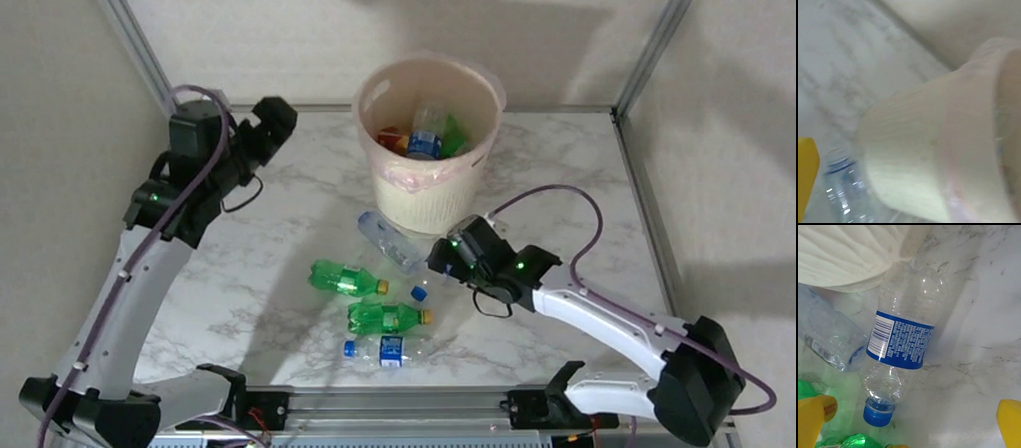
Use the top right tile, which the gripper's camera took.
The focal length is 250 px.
What's the remaining forward stroke to the bin at (940, 145)? Round it. -> 14 cm
